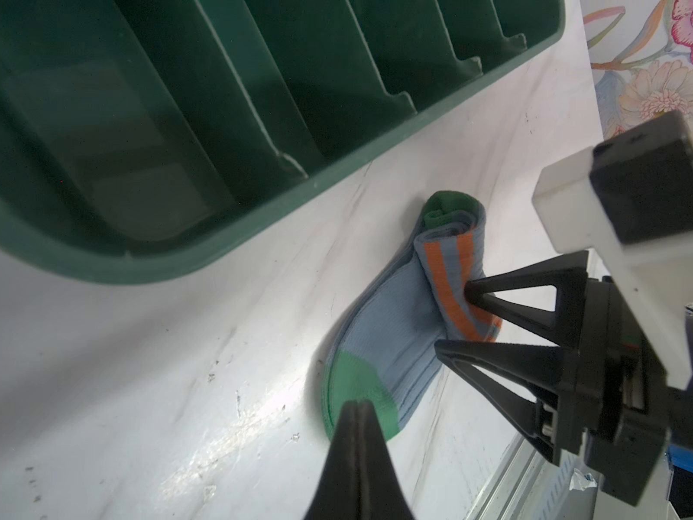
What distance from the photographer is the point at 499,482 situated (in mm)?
281

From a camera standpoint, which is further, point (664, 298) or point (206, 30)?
point (664, 298)

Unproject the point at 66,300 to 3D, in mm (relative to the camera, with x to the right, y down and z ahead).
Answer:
(-110, 15, 120)

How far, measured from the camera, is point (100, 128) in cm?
12.3

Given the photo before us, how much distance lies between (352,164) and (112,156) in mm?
106

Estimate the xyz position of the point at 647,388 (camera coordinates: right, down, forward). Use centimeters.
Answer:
(12.2, 4.9, 11.4)

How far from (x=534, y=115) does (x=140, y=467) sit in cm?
45.8

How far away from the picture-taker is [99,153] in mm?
123

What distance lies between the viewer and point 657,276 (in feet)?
0.35

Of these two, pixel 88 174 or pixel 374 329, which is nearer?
pixel 88 174

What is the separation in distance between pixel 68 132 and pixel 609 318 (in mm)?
250

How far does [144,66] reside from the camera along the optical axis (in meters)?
0.13

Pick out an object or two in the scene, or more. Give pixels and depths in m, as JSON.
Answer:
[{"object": "white bracket", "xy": [571, 198], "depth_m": 0.102}]

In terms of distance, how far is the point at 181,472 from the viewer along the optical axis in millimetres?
140

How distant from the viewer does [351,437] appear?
77 millimetres

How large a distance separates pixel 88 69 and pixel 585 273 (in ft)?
0.85

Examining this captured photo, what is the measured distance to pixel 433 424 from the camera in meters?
0.23

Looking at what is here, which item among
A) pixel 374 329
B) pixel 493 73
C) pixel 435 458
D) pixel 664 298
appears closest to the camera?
pixel 664 298
